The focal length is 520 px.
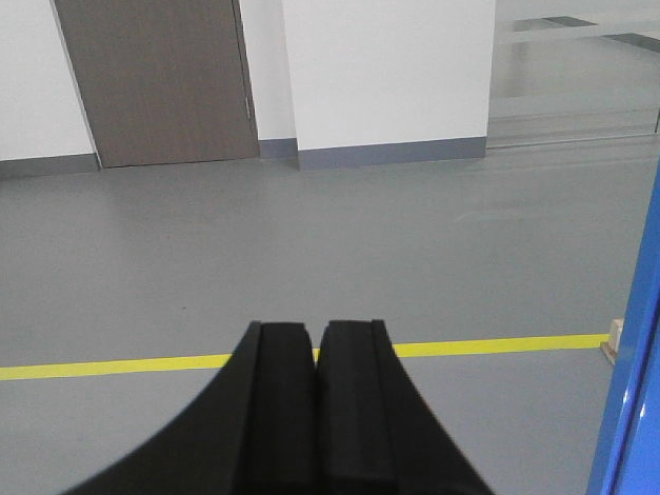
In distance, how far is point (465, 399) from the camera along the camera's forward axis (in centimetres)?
126.3

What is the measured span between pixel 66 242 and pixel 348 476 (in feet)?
7.723

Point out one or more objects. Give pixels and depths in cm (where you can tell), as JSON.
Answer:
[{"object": "small wooden block", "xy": [613, 340]}, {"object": "grey-brown door", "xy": [162, 80], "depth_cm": 266.2}]

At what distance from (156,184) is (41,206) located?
542 mm

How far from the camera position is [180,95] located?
8.856 feet

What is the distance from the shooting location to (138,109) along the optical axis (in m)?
2.737

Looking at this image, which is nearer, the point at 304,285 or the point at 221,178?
the point at 304,285

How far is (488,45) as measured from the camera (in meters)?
2.357

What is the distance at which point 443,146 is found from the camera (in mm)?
2592

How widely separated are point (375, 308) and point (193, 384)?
573 mm

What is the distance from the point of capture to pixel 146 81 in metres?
2.665

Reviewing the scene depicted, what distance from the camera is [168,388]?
4.502 feet

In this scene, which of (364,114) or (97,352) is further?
(364,114)

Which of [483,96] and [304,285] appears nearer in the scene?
[304,285]

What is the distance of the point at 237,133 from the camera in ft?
9.178

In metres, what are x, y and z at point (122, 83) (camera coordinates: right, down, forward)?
(-1.083, -0.856, 2.671)

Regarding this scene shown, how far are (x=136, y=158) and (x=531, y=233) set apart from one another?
209.8cm

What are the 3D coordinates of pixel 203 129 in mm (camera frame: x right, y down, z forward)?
(-687, -644, 2789)
